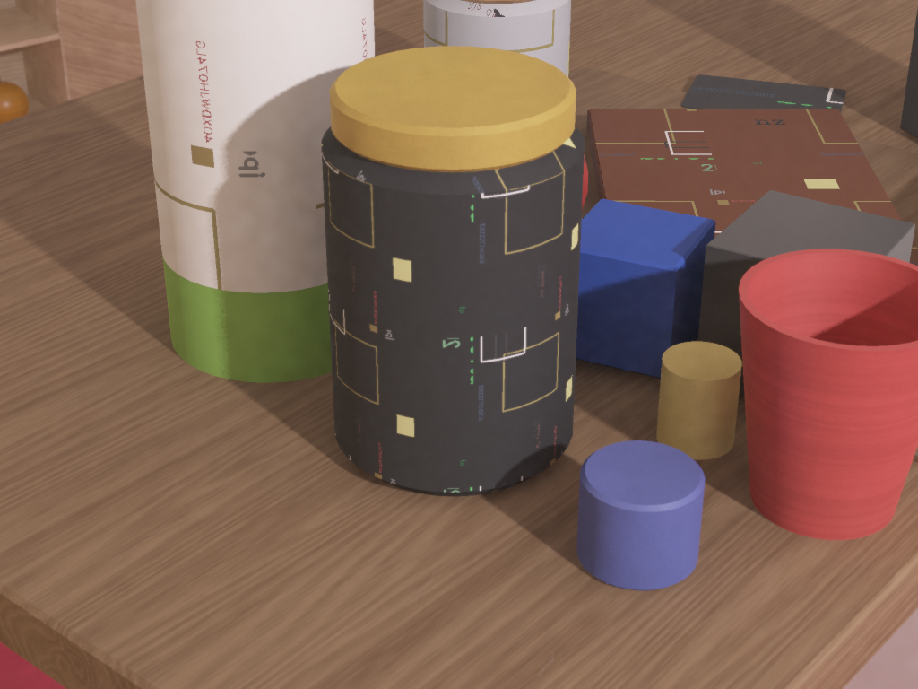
What's the grasp width for the jar at x=453, y=266?
=> From the image, the width of the jar at x=453, y=266 is estimated at 8.5 cm.
What's the cylinder at x=639, y=515's width?
=> The physical width of the cylinder at x=639, y=515 comes out to 3.9 cm.
So how far away from us is the jar at x=453, y=266 in this picture?
=> The range from the camera to the jar at x=453, y=266 is 50.3 cm.
Give the true size of the jar at x=453, y=266 along its longest axis.
=> The longest measurement of the jar at x=453, y=266 is around 15.6 cm.
